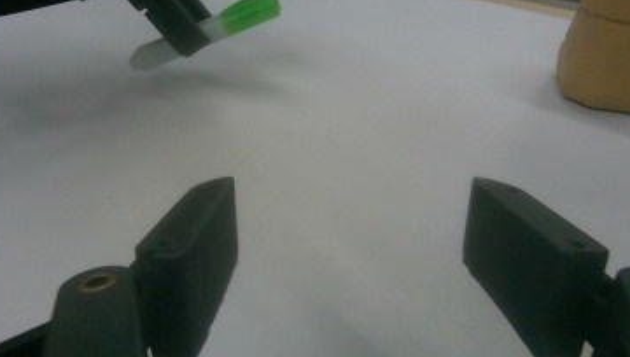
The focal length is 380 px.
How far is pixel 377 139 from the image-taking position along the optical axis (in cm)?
24.3

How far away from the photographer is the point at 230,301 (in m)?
0.163

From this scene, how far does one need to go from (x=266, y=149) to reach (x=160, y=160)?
0.217ft

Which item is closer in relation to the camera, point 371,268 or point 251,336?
point 251,336

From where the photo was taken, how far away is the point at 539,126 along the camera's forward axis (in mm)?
244

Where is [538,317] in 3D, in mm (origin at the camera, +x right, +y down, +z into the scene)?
(44, 27, 74)

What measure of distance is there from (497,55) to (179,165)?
27.4 cm

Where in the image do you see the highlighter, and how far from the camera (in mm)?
(212, 27), 269 mm

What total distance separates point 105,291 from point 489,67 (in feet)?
1.055

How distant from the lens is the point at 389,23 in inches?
15.09

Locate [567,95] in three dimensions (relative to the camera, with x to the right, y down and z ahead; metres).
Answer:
(0.176, -0.058, 0.261)

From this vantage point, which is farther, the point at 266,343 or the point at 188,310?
the point at 266,343

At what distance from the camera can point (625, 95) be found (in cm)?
23.7

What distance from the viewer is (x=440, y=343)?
0.477 ft

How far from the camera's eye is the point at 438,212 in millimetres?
195

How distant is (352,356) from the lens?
0.471 feet

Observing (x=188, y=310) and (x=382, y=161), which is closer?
(x=188, y=310)

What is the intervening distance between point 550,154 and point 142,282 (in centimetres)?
23.4
